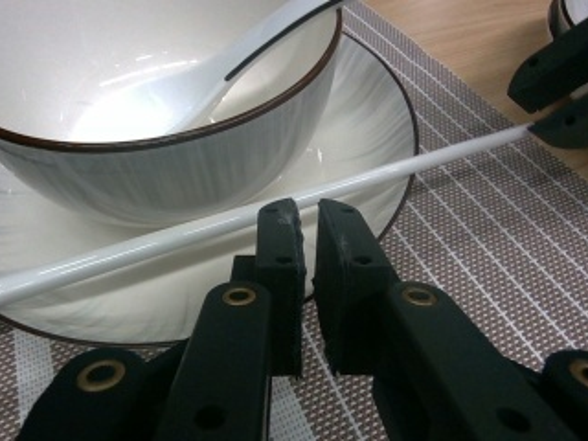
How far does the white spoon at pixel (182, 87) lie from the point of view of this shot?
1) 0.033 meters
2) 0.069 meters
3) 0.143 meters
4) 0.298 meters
3) 0.143 meters
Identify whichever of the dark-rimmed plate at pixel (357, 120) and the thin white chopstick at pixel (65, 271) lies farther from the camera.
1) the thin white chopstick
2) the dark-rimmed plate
2) the dark-rimmed plate
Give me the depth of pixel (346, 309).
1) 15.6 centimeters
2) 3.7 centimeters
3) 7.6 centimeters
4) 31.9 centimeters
3) 7.6 centimeters
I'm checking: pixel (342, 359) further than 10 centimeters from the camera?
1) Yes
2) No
2) No
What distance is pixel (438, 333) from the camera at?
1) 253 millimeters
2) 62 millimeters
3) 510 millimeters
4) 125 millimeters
2) 62 millimeters
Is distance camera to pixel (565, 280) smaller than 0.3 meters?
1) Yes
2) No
1) Yes
